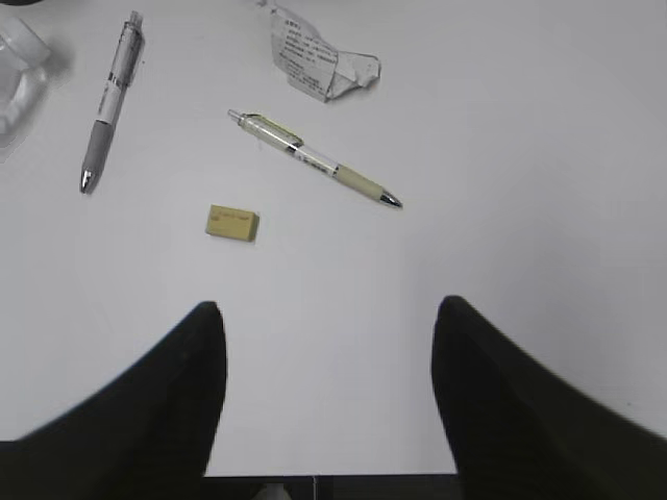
The eraser at x=227, y=223 would end up on which side, right or left, if the picture were turned through 360°?
1: right
2: left
2
If the eraser at x=227, y=223 had to be moved to sit on the centre marker, should it go left or right?
1: left
2: right
2
If a scanner read this picture from top to bottom, which of the pen at x=267, y=130 or the eraser at x=227, y=223 would get scanned last?
1: the pen
2: the eraser
2
If this photo were flipped upside down, would the pen at x=267, y=130 appear below the eraser at x=227, y=223?
1: no
2: yes
2
